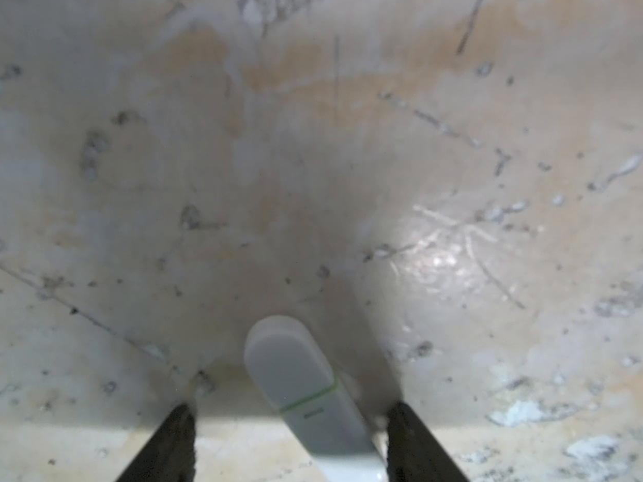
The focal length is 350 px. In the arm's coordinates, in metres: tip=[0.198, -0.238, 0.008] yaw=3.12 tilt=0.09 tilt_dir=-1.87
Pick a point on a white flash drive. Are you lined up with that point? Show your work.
White flash drive: at (307, 395)
Going straight down, the gripper lands at: (302, 419)
Error right in the image ≈ 0.002 m
Error up in the image ≈ 0.016 m
Image right, in the arm's axes = (cos(yaw), sin(yaw)) = (cos(3.12), sin(3.12)) = (-1.000, 0.022)
Image up, in the arm's axes = (-sin(yaw), cos(yaw)) = (-0.022, -1.000)
Move = error right × image right + error up × image up = 0.002 × (-1.000, 0.022) + 0.016 × (-0.022, -1.000) = (-0.002, -0.016) m
New position = tip + move = (0.198, -0.238) + (-0.002, -0.016) = (0.196, -0.254) m
Distance to move = √((-0.002)² + (-0.016)²) = 0.016 m
Lined up (within 0.02 m)? 0.016 < 0.02, so yes
